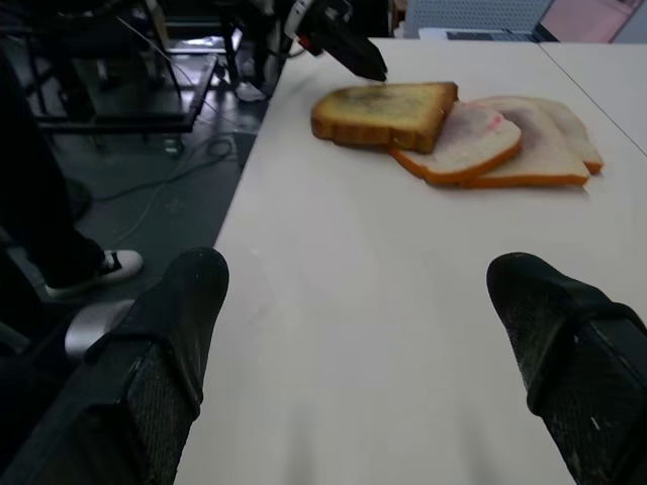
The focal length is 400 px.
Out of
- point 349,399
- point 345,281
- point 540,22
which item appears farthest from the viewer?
point 540,22

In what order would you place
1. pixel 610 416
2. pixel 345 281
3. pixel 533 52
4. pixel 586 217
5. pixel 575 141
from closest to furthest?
1. pixel 610 416
2. pixel 345 281
3. pixel 586 217
4. pixel 575 141
5. pixel 533 52

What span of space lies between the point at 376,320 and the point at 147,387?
19.9 centimetres

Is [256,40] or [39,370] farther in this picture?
[256,40]

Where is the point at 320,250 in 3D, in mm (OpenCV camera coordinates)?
(1, 7, 293)

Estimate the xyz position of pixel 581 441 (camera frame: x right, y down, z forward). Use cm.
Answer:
(4.5, 3.4, 6.7)

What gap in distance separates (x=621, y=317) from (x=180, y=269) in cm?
8.5

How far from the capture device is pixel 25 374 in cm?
30.2

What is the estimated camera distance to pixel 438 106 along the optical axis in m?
0.39

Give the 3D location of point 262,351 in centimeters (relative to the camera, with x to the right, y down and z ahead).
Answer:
(-3.4, 6.5, 23.3)

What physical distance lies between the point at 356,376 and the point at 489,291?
136 millimetres

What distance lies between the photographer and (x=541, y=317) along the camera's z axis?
7.8 cm

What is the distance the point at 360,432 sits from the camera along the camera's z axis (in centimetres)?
20.0

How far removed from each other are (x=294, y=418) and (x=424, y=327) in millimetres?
94

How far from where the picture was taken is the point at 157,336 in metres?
0.07

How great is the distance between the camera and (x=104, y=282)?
3.932ft

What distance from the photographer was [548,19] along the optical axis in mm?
1046

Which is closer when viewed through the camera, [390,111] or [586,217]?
[586,217]

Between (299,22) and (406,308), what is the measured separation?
0.33 m

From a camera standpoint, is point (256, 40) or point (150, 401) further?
point (256, 40)

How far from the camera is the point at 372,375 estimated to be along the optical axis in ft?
0.73

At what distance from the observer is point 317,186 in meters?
0.35

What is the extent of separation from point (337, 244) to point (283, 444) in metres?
0.14
